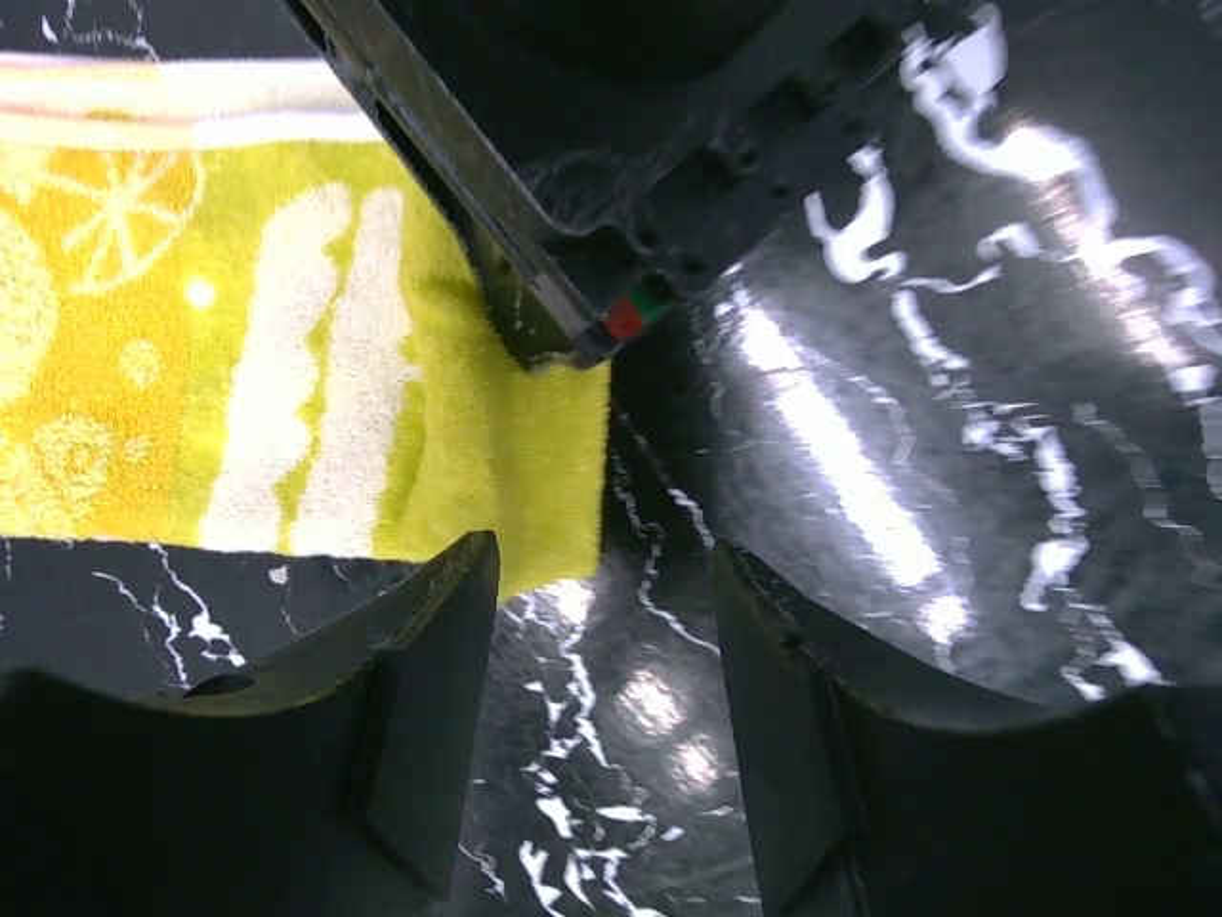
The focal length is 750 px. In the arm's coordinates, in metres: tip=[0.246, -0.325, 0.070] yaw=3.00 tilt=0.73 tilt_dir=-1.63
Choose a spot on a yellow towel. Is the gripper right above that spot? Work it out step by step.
Yellow towel: pixel (252, 358)
Spot straight below the gripper: (622, 504)
Offset right in the picture: about -0.097 m
Offset up in the picture: about 0.041 m
Picture right, in the arm's axes = (cos(yaw), sin(yaw)) = (cos(3.00), sin(3.00)) = (-0.990, 0.141)
Picture up, in the arm's axes = (-sin(yaw), cos(yaw)) = (-0.141, -0.990)
Move = offset right * picture right + offset up * picture up = -0.097 * (-0.990, 0.141) + 0.041 * (-0.141, -0.990) = (0.090, -0.054) m
Goal = tip + move = (0.246, -0.325) + (0.090, -0.054) = (0.336, -0.379) m
Distance to move = sqrt(0.090^2 + (-0.054)^2) = 0.105 m
Lined up (within 0.02 m)? 0.105 >= 0.02, so no
